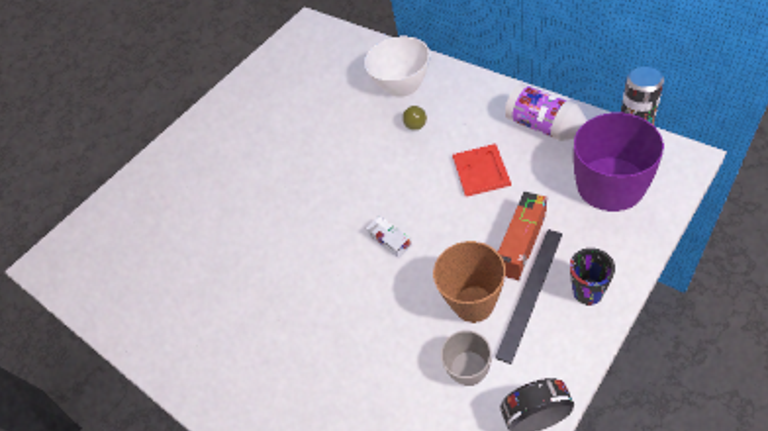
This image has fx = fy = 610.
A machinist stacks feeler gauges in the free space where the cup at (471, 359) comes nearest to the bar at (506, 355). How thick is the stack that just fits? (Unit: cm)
1.1
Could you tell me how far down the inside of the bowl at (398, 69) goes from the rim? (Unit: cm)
6.2
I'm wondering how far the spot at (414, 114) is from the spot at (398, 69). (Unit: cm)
16.9
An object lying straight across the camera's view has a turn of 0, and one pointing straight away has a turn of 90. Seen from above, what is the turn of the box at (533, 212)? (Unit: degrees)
64
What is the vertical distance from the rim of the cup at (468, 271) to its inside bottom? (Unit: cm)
9.0
